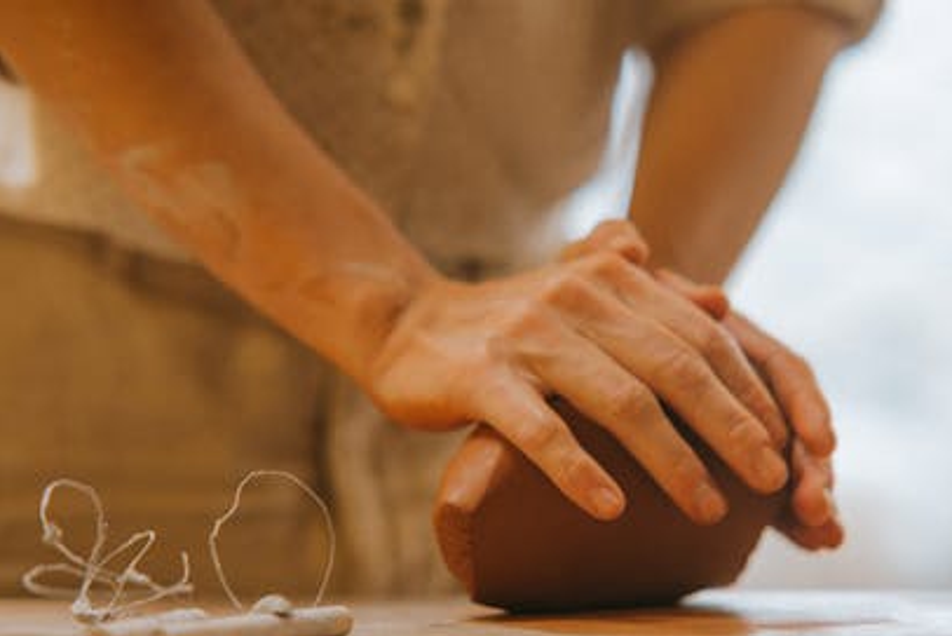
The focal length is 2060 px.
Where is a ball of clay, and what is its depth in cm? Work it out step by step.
Location: (580, 547)
Opposite edges: (434, 519), (758, 538)
Span in pixels = √((758 − 434)² + (538 − 519)²) = 325 px
Physical span ≈ 14.3 cm
Depth = focal length × physical span ÷ span in pixels = 2060 × 14.3 ÷ 325 = 90.6 cm
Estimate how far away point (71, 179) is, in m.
1.119
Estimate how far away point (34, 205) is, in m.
1.115
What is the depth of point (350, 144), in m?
1.179
